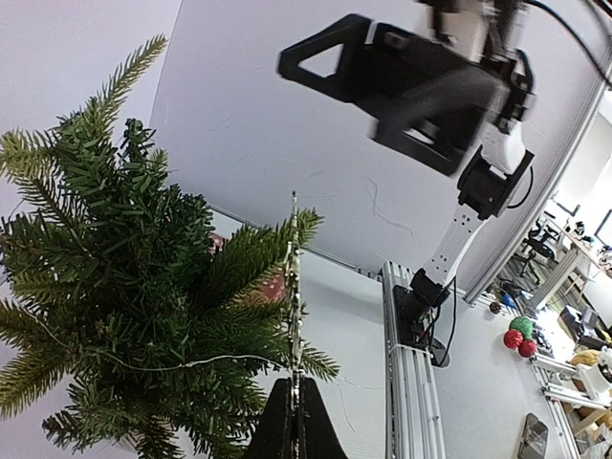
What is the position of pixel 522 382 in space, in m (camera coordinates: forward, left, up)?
(0.655, -0.602, -0.426)

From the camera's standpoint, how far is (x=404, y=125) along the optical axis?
0.460 feet

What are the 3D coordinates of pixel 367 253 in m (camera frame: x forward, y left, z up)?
(0.879, -0.192, -0.083)

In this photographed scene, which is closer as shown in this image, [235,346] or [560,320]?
[235,346]

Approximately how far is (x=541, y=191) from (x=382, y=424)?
715 millimetres

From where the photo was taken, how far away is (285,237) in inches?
7.46

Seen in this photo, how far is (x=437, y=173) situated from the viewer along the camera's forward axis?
744mm

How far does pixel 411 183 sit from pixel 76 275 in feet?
2.482

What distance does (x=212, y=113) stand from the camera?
75.8 cm

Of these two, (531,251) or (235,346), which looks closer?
(235,346)

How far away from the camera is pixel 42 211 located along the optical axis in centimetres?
12.8

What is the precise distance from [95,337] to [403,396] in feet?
1.853

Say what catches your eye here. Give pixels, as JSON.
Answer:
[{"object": "thin wire", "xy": [191, 361]}, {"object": "gold sign", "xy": [295, 287]}]

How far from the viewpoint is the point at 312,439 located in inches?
2.40

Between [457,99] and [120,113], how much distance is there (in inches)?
28.14

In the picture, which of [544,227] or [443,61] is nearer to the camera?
[443,61]

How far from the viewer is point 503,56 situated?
0.676 feet

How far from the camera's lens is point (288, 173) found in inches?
31.66
